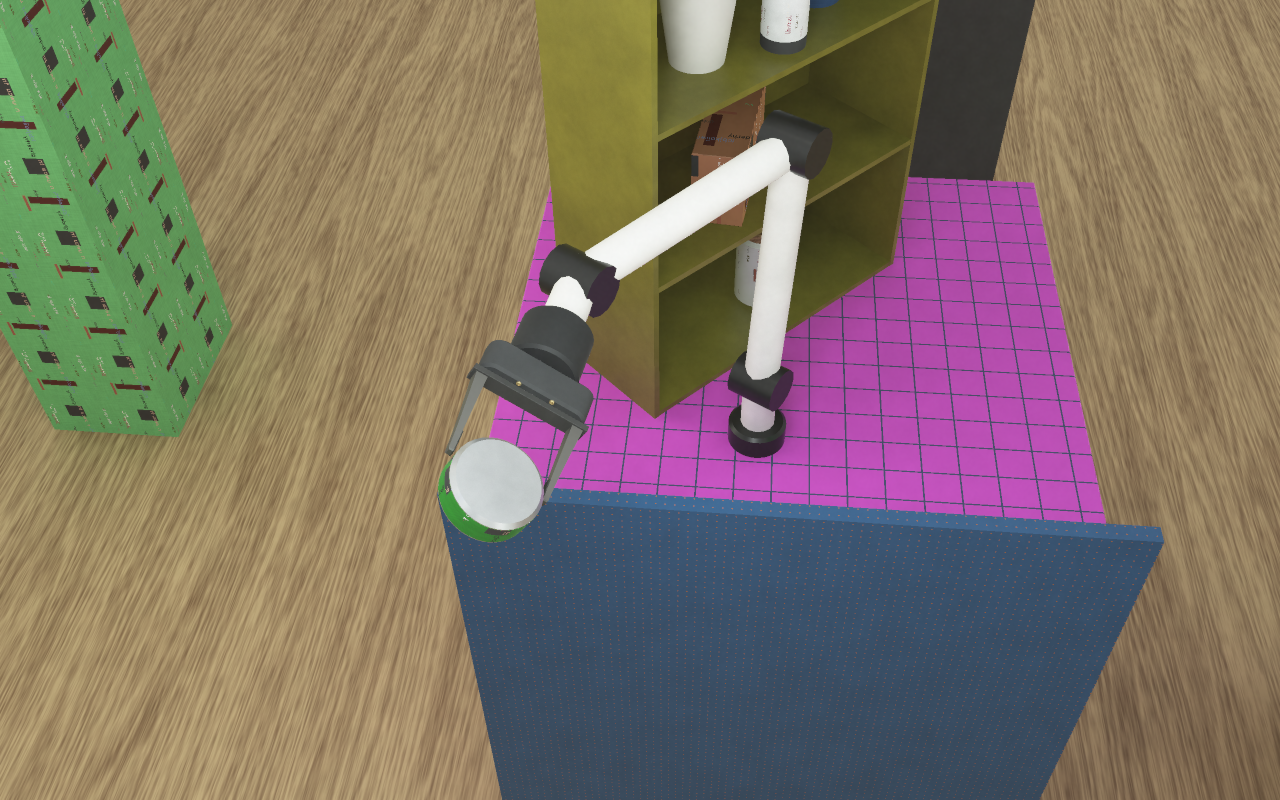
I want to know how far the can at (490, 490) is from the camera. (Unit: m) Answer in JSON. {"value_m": 1.01}
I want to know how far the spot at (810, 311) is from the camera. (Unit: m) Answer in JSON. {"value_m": 1.68}
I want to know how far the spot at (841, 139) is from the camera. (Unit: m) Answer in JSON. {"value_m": 1.60}
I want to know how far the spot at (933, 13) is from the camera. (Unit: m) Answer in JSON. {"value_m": 1.47}
